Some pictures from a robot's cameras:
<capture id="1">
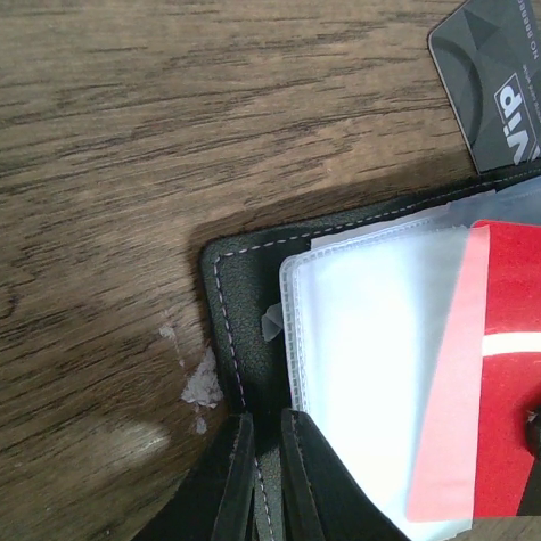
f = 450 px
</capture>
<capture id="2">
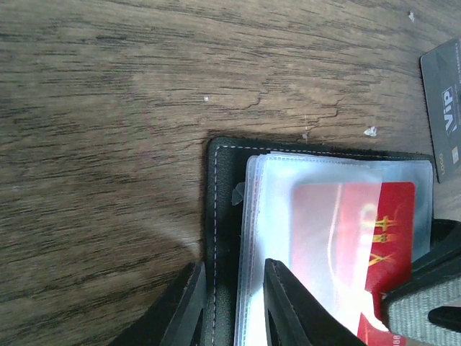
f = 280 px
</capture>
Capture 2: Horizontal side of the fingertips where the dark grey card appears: right
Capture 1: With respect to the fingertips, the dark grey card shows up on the right side of the frame.
